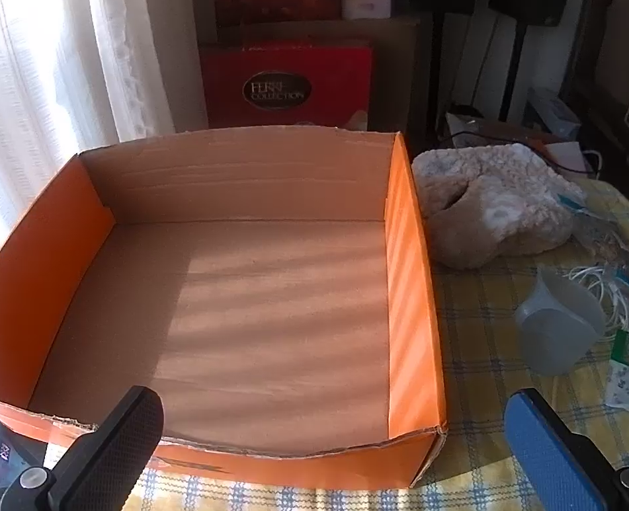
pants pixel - Not found
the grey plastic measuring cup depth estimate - 21 cm
